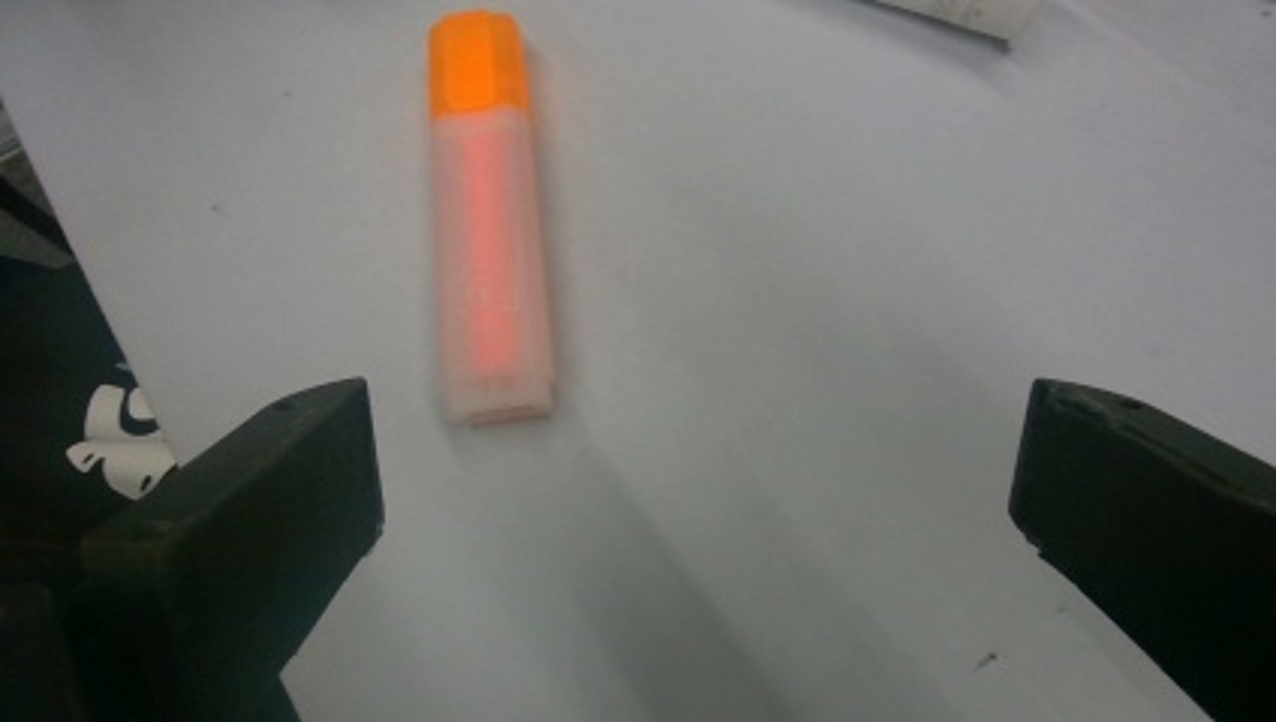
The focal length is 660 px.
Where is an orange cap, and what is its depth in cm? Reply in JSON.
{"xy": [476, 43], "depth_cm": 17.6}
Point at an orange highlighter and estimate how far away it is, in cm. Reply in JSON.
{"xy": [489, 254], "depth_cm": 15.7}
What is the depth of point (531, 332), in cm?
15.2
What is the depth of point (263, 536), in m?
0.07
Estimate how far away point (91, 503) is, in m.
0.21
